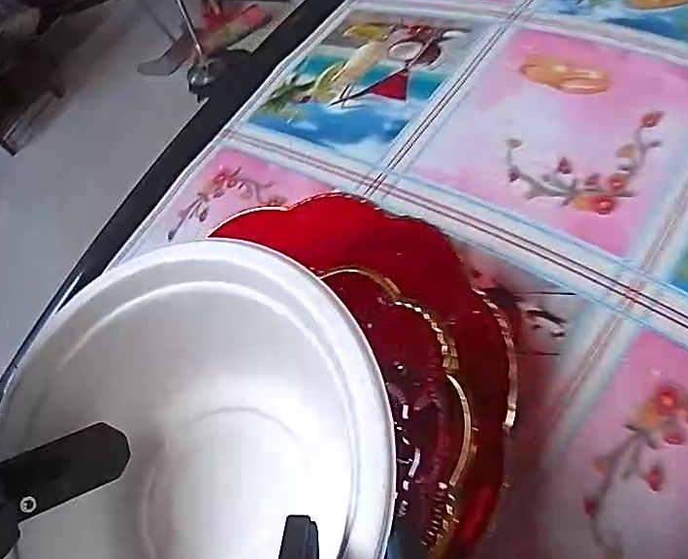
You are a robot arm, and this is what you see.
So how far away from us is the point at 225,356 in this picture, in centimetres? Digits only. 18.1
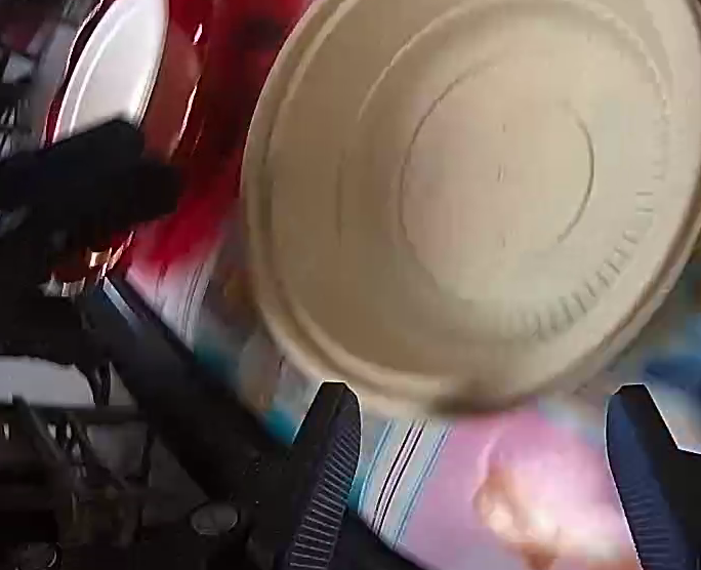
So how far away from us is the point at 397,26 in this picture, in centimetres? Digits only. 19.8
